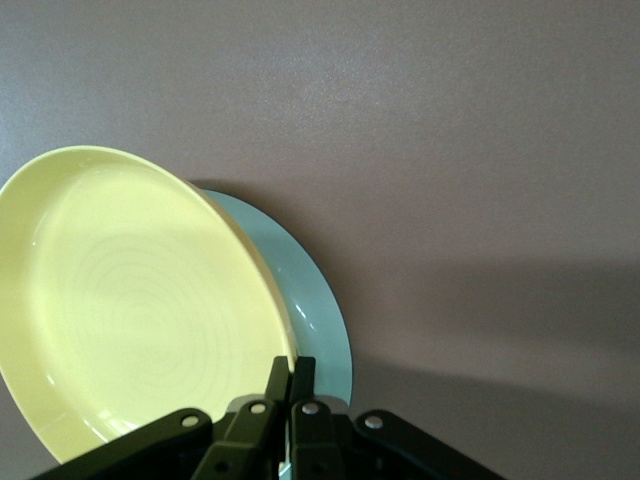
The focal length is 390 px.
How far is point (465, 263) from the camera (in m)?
0.163
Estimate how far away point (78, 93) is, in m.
0.221
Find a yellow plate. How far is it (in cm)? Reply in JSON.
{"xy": [129, 300], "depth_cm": 19.4}
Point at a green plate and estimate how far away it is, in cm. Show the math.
Location: (318, 311)
Edges: (247, 203), (351, 392)
Span in the image = √((351 − 247)² + (392 − 203)²) = 216 px
Real span ≈ 10.4 cm
Depth = focal length × real span / span in the image = 390 × 10.4 / 216 = 18.8 cm
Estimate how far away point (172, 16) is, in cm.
19.4
